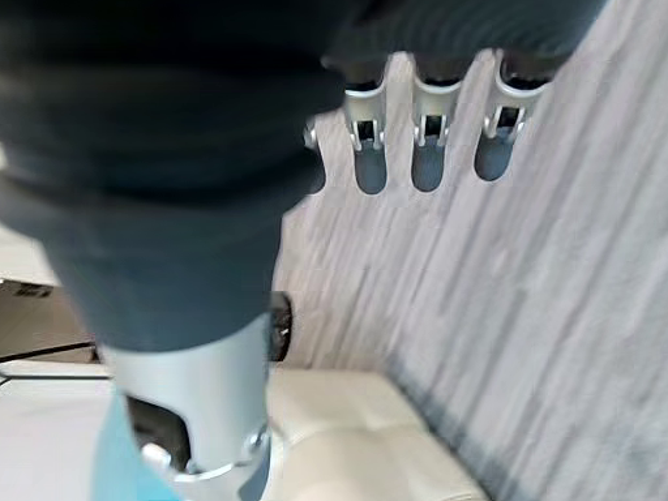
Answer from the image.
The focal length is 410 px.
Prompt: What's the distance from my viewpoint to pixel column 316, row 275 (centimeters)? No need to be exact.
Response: 145 centimeters

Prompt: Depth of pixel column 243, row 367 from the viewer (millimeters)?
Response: 61 millimeters

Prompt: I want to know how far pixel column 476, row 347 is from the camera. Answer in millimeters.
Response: 802 millimeters

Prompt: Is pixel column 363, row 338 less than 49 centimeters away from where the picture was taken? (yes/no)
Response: no

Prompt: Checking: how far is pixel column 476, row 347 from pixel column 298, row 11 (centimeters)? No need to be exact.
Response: 84 centimeters

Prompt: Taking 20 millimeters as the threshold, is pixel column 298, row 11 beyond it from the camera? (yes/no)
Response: yes

